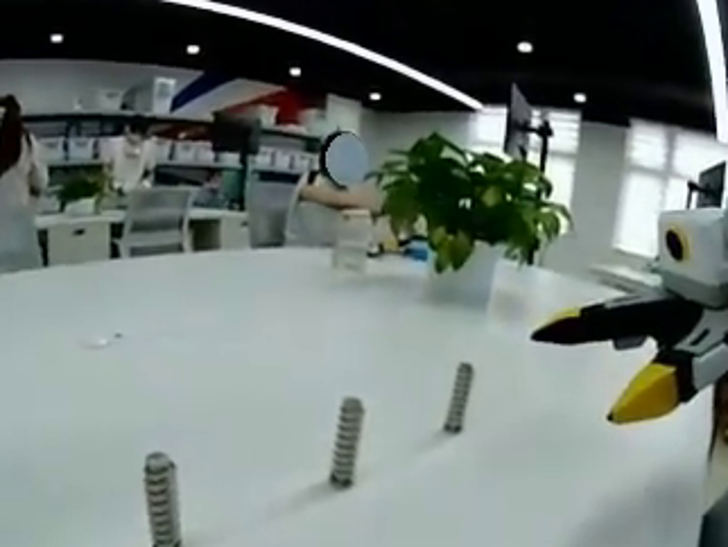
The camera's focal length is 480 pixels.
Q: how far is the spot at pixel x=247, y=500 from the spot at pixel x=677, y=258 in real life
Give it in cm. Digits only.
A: 34
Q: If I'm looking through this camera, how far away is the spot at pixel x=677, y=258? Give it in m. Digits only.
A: 0.30
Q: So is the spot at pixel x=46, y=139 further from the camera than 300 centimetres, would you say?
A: Yes.
